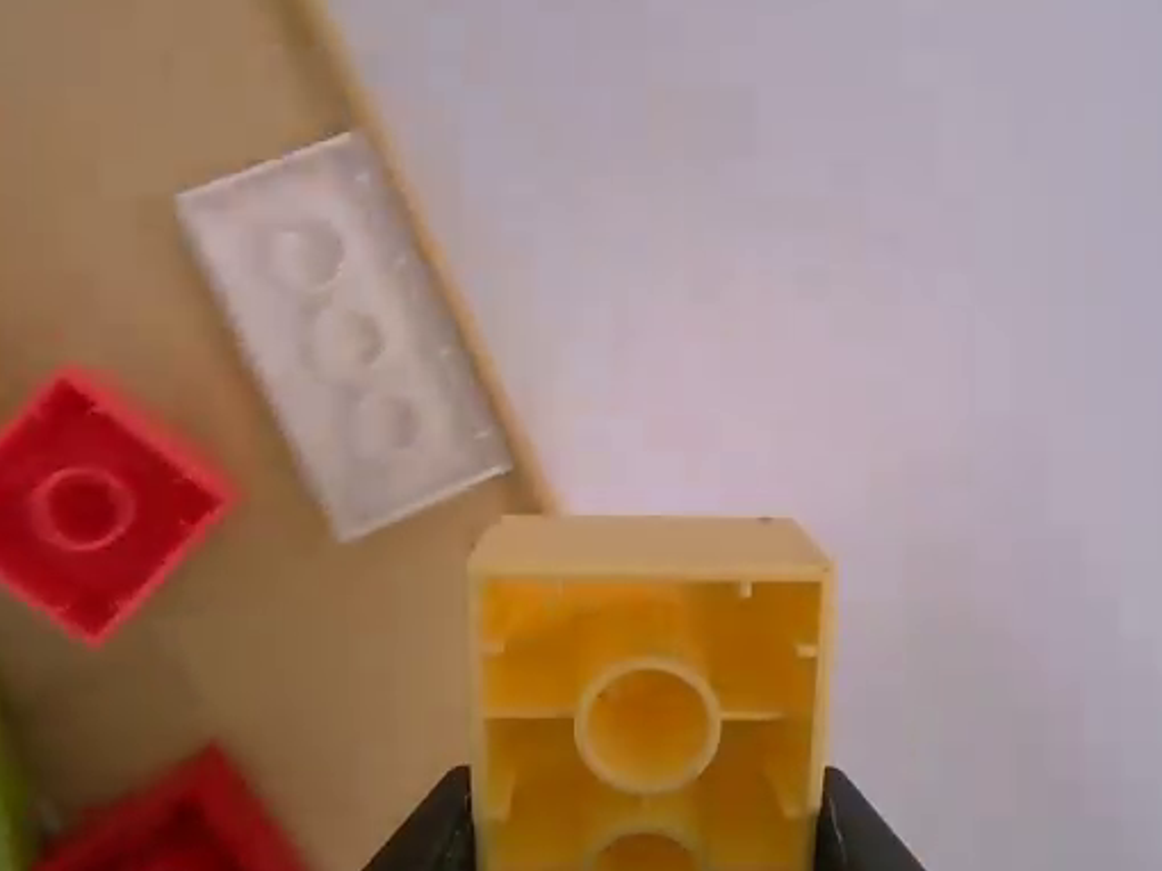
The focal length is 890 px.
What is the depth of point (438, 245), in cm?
17.1
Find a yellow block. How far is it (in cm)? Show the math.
Position in the image: (648, 817)
Edges: (472, 775), (823, 775)
Span in pixels = 823 - 472 = 351 px
Physical span ~ 3.2 cm
Depth = focal length * physical span / span in pixels = 890 * 3.2 / 351 = 8.1 cm
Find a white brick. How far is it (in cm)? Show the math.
Position in the image: (342, 334)
Edges: (266, 163), (426, 506)
Span in pixels = sqrt((426 - 266)**2 + (506 - 163)**2) = 378 px
Physical span ~ 6.4 cm
Depth = focal length * physical span / span in pixels = 890 * 6.4 / 378 = 15.1 cm
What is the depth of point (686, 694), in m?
0.082
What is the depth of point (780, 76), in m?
0.186
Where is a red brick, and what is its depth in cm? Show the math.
Position in the image: (80, 507)
Edges: (7, 587), (149, 427)
Span in pixels = sqrt((149 - 7)**2 + (587 - 427)**2) = 214 px
Physical span ~ 3.2 cm
Depth = focal length * physical span / span in pixels = 890 * 3.2 / 214 = 13.3 cm
